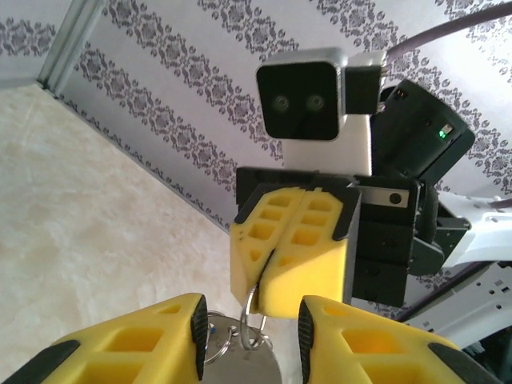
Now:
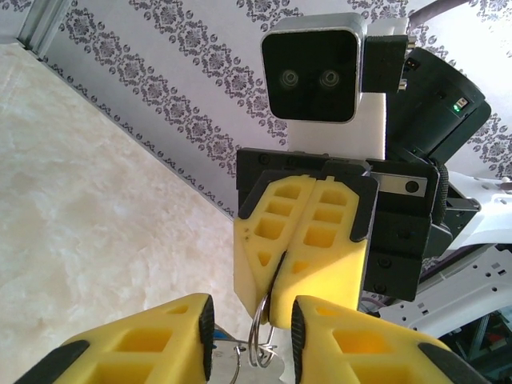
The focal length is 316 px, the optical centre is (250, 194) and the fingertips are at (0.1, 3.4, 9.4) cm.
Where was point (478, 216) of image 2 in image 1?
[469, 234]
